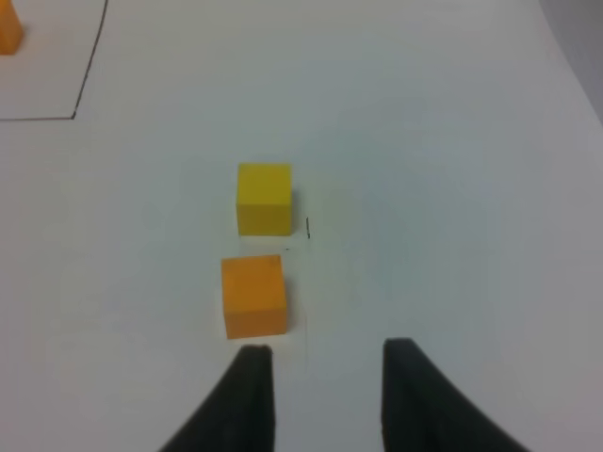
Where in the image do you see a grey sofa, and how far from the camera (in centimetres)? The camera can't see the grey sofa from here.
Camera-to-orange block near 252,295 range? Approximately 35.9 cm.
